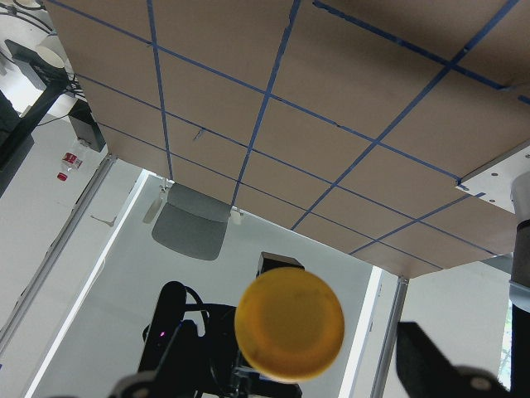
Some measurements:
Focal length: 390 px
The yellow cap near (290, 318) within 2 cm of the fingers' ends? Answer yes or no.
Yes

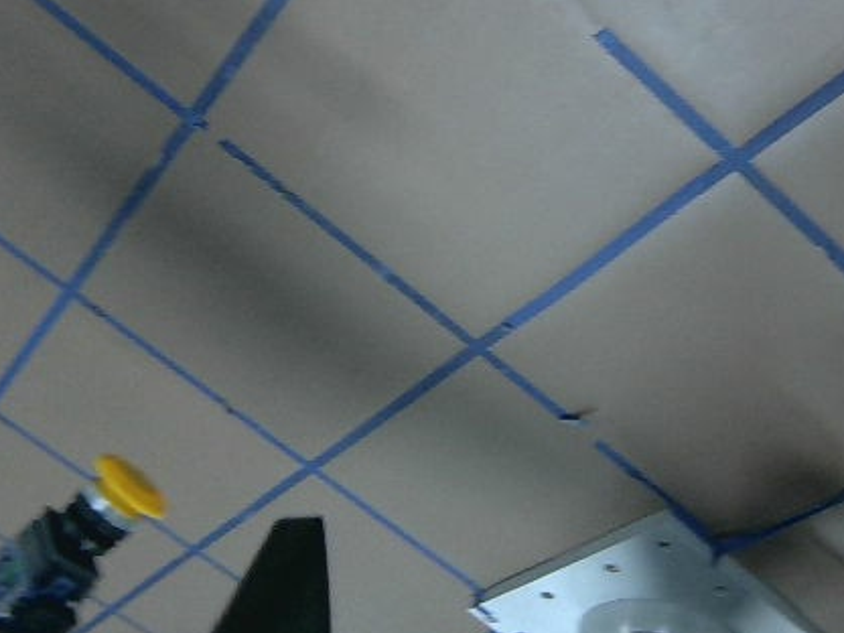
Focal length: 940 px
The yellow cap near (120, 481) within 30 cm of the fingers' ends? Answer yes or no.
No

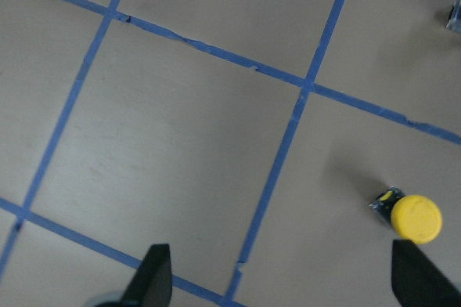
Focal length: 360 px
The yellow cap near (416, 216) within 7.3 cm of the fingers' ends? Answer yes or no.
No

